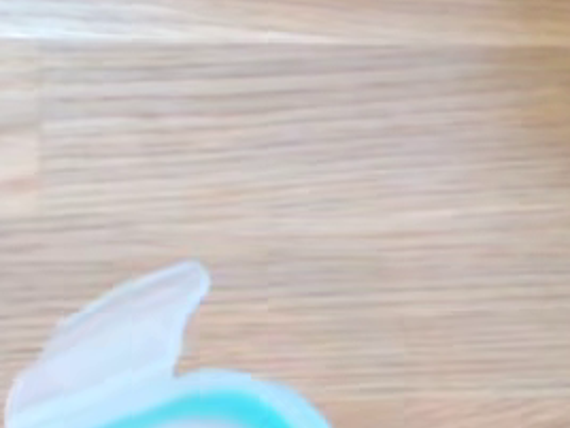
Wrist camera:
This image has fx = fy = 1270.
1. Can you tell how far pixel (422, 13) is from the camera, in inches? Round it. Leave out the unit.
15
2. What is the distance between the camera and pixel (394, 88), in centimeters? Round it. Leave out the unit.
37
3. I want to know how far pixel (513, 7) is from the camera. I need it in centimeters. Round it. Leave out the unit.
38
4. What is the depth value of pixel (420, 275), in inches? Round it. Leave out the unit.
14
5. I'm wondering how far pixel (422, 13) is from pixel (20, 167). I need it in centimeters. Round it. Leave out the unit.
12
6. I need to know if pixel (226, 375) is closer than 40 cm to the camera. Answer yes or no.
yes
